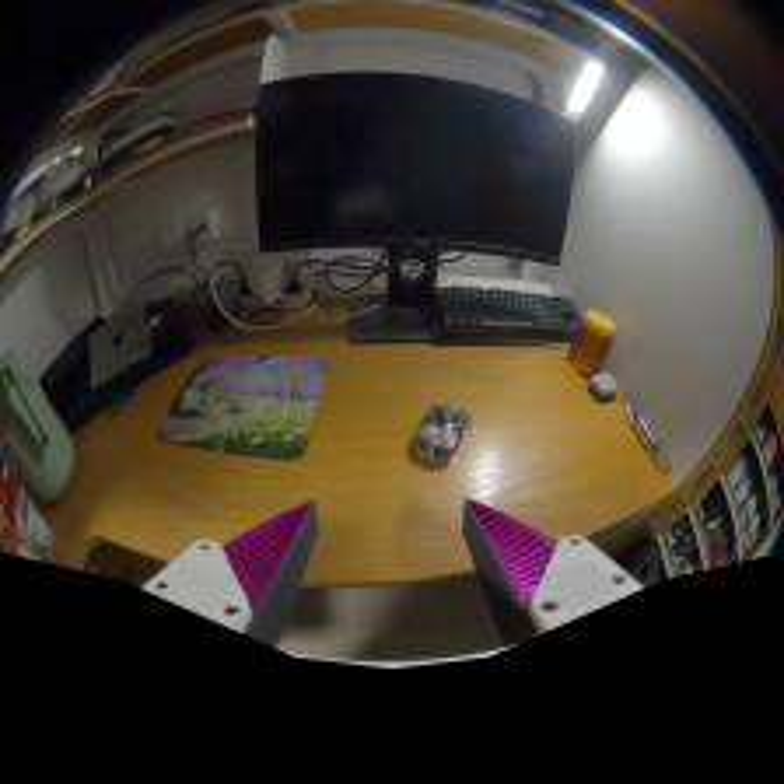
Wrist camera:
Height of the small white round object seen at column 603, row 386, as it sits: 3.2 cm
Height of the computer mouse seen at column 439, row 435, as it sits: 3.4 cm
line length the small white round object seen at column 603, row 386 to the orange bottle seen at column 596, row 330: 10.7 cm
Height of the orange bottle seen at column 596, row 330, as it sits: 11.7 cm
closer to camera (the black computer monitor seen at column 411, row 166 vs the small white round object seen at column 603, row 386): the black computer monitor
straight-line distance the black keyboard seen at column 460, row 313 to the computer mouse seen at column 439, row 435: 28.4 cm
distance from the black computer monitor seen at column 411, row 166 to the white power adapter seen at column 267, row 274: 36.1 cm
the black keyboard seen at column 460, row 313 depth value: 56.4 cm
